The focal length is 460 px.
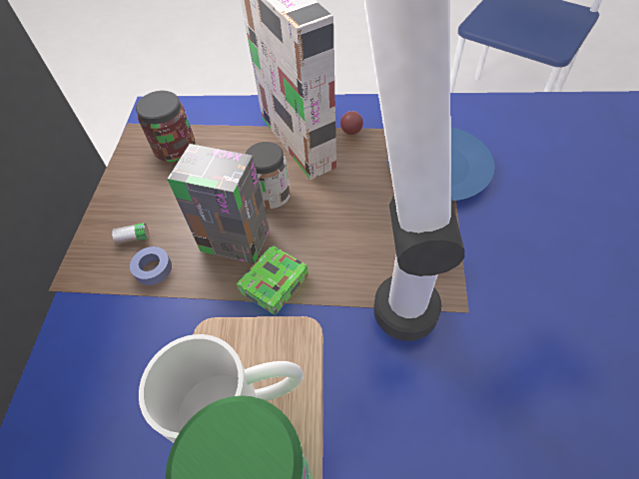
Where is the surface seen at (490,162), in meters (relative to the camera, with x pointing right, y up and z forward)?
(0.296, 0.134, 0.802)

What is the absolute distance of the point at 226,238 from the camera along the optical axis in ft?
2.224

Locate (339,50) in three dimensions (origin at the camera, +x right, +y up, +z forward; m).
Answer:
(0.113, 1.044, 2.562)

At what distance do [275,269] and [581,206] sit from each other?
1.670 ft

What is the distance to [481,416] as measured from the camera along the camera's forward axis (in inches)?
22.71

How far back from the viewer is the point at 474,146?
829 millimetres

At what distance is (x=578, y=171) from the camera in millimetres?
802

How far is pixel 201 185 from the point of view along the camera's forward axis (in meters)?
0.590

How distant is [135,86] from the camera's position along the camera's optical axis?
245.5 centimetres

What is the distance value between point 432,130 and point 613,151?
0.647m

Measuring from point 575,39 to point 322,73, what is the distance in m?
1.542

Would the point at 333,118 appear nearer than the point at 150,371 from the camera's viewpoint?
No

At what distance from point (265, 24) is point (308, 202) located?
0.918ft

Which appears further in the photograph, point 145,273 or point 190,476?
point 145,273

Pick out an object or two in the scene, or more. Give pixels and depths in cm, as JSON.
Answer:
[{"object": "ball", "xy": [351, 123], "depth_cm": 84.4}, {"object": "box", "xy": [296, 77], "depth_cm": 66.0}, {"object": "battery", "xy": [130, 234], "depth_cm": 73.5}, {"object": "jar", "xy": [165, 125], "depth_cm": 78.5}]

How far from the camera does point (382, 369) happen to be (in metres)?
0.616

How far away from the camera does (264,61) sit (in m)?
0.752
